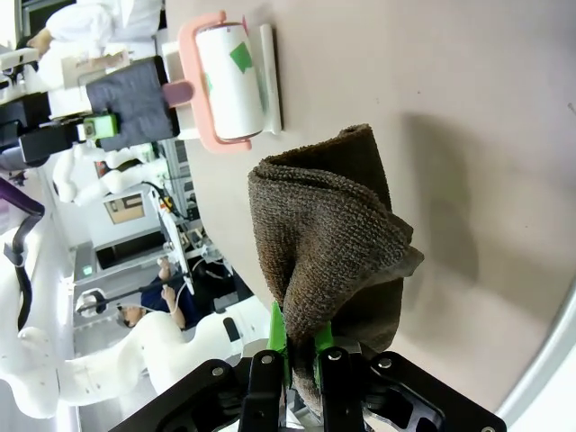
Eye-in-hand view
Of point 473,274 and point 247,303, the one in front from the camera's view is point 473,274.
Between point 445,99 and point 247,303, the distance is 26.6 in.
Measured from the camera, point 445,99 is 6.0 in away.
Along the viewing axis, point 173,339 lies beyond point 505,178 by 20.8 in.
Point 544,156 lies at roughly 4.5 in from the camera.
Straight-line distance, point 544,156 to point 213,248: 89.8 in.
By my estimate, point 213,248 is 90.2 in from the camera.
